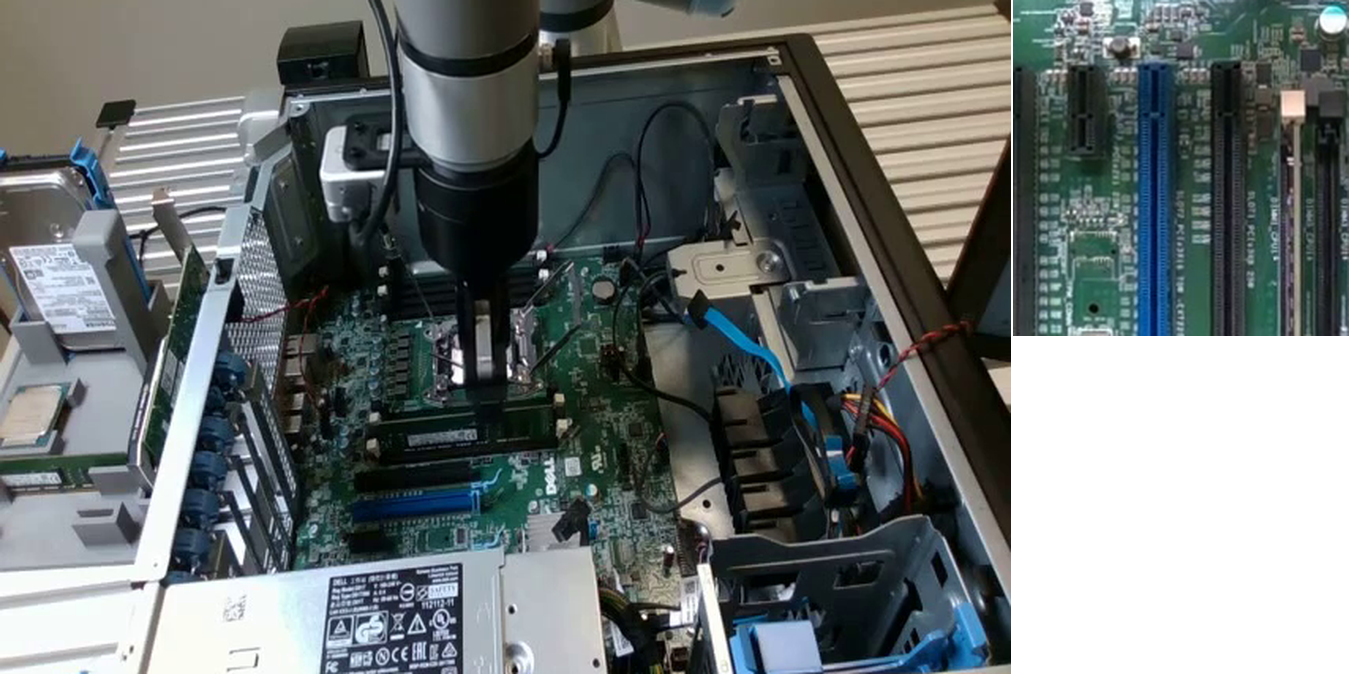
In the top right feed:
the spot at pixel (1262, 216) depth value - 194 millimeters
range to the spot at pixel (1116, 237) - 200 millimeters
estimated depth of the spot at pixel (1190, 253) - 196 millimeters
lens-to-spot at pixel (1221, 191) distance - 193 millimeters
